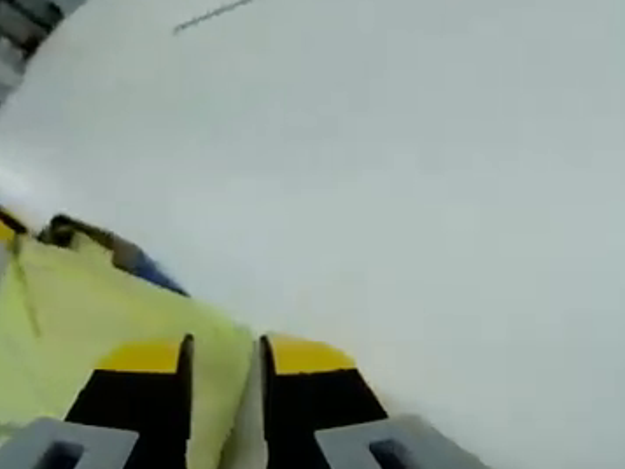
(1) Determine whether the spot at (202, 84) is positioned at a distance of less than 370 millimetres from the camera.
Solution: Yes.
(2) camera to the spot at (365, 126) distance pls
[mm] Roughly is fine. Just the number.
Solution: 176
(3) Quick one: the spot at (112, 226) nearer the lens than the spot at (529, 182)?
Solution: No.
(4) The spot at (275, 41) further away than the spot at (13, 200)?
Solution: No.
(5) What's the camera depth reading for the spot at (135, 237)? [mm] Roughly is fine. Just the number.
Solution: 236
